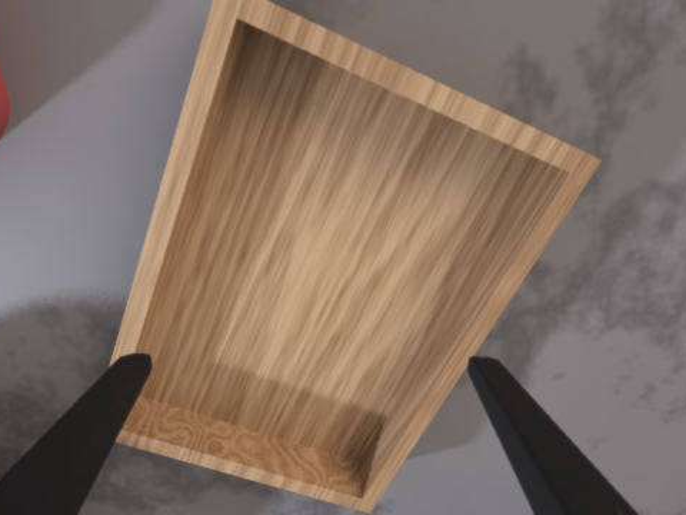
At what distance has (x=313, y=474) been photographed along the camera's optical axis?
0.594 feet

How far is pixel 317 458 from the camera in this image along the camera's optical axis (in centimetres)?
18.9

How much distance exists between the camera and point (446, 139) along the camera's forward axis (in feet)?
0.47

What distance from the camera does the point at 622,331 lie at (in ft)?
0.59

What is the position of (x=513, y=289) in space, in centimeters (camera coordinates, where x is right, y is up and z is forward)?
(5.5, -1.0, 14.6)

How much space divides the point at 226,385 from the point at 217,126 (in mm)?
100

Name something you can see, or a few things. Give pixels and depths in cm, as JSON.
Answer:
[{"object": "tray", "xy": [326, 255], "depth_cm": 15.8}]

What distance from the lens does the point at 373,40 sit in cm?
13.5

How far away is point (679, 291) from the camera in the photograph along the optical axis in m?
0.17

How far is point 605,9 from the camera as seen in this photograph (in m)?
0.14

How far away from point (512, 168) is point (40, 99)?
151mm

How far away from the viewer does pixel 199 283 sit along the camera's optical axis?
6.29 inches

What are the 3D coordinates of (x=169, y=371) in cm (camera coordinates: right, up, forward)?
(-6.8, -4.5, 17.4)

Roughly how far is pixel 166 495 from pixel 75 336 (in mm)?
90

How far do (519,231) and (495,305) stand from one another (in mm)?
25
